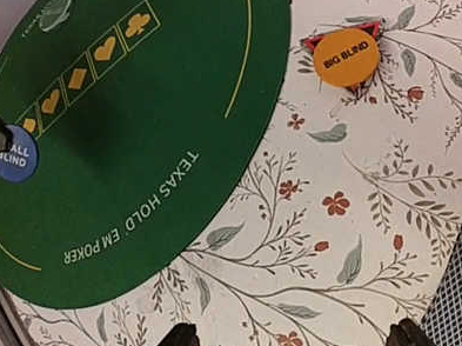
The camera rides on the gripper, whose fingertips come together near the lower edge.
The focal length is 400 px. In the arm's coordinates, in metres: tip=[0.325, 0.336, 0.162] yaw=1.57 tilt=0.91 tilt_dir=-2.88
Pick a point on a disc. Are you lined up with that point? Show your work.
Disc: pixel (13, 153)
Going straight down, the gripper lands at: (372, 316)
Gap right in the image ≈ -0.255 m
Gap up in the image ≈ 0.112 m
Image right, in the arm's axes = (cos(yaw), sin(yaw)) = (cos(1.57), sin(1.57)) = (0.001, 1.000)
Image up, in the arm's axes = (-sin(yaw), cos(yaw)) = (-1.000, 0.001)
Move = gap right × image right + gap up × image up = -0.255 × (0.001, 1.000) + 0.112 × (-1.000, 0.001) = (-0.112, -0.255) m
Target = tip + move = (0.325, 0.336) + (-0.112, -0.255) = (0.213, 0.081) m
Distance to move = √((-0.112)² + (-0.255)²) = 0.279 m
Lined up (within 0.02 m)? 0.279 ≥ 0.02, so no
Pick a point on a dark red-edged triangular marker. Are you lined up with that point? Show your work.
Dark red-edged triangular marker: pixel (373, 28)
Going straight down, the gripper lands at: (372, 316)
Gap right in the image ≈ 0.022 m
Gap up in the image ≈ 0.198 m
Image right, in the arm's axes = (cos(yaw), sin(yaw)) = (cos(1.57), sin(1.57)) = (0.001, 1.000)
Image up, in the arm's axes = (-sin(yaw), cos(yaw)) = (-1.000, 0.001)
Move = gap right × image right + gap up × image up = 0.022 × (0.001, 1.000) + 0.198 × (-1.000, 0.001) = (-0.198, 0.022) m
Target = tip + move = (0.325, 0.336) + (-0.198, 0.022) = (0.127, 0.358) m
Distance to move = √((-0.198)² + 0.022²) = 0.199 m
Lined up (within 0.02 m)? 0.199 ≥ 0.02, so no
